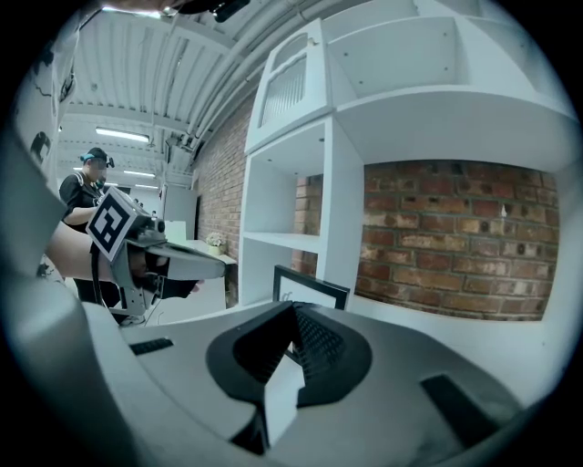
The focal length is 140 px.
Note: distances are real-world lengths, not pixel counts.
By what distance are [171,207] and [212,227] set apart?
95.4cm

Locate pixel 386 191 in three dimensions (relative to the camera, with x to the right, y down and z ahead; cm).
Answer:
(35.1, -14.1, 43.6)

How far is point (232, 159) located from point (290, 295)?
1604 millimetres

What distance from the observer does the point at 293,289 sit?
250mm

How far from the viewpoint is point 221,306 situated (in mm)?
996

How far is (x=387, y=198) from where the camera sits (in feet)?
1.43

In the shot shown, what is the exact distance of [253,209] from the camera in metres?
0.45

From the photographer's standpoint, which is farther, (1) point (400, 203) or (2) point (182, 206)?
(2) point (182, 206)

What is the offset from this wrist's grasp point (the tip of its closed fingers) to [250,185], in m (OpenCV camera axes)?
(-0.127, -0.195, 0.317)

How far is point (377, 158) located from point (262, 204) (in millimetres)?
417

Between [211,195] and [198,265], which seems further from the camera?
[211,195]

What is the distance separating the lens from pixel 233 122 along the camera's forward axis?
1615 mm

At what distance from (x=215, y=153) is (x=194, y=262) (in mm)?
2419

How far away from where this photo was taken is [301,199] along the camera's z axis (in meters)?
0.68

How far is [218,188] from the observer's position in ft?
5.15

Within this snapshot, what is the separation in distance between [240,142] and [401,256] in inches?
67.39

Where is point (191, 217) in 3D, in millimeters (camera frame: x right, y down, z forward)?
(-1671, -199, 2002)

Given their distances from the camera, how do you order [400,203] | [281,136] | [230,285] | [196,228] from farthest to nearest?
[196,228] → [230,285] → [400,203] → [281,136]

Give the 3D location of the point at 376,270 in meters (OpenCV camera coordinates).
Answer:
(0.313, 0.151, 0.445)

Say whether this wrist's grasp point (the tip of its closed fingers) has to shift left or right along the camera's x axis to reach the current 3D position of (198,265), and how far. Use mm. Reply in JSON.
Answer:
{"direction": "left", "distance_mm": 109}

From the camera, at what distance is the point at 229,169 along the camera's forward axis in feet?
4.64

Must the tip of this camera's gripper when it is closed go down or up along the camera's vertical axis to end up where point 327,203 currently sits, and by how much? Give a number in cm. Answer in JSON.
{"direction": "up", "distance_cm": 9.8}

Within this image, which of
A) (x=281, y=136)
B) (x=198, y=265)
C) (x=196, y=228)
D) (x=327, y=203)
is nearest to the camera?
(x=198, y=265)

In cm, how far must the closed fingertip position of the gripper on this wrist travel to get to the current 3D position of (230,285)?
119.3

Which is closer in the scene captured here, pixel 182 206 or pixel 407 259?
pixel 407 259

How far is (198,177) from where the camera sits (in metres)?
2.46

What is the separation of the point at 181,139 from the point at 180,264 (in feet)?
11.50
